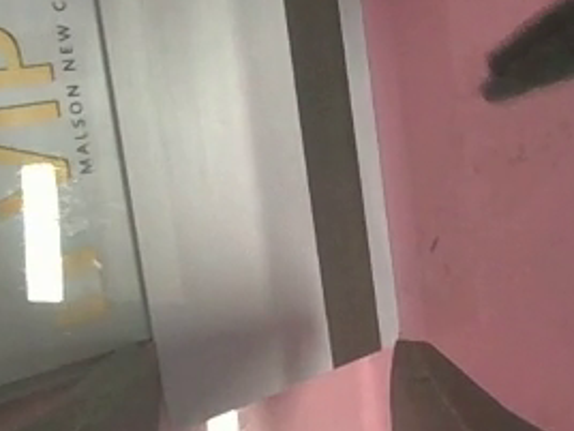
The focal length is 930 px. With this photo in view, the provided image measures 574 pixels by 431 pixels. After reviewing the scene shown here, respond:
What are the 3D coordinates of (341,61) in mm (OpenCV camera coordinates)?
(9, -27, 161)

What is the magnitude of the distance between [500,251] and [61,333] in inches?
2.73

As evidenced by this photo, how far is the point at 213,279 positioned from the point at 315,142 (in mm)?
30

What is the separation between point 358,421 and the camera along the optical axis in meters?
0.183

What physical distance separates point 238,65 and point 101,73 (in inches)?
0.91

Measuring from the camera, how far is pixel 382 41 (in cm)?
16.1

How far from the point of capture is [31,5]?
0.134m

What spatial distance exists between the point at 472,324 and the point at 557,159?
0.035 m

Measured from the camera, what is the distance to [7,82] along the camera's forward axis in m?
0.132

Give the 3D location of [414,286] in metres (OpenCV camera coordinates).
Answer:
(0.023, 0.013, 0.167)

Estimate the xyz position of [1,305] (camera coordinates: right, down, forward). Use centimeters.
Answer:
(-4.0, 1.3, 13.1)

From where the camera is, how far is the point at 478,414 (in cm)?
10.4

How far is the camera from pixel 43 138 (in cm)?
13.4

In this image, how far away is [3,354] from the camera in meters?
0.131

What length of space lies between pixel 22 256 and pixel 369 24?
7.2 cm

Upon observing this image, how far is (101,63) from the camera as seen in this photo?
0.455 ft

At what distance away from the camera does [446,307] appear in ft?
0.529
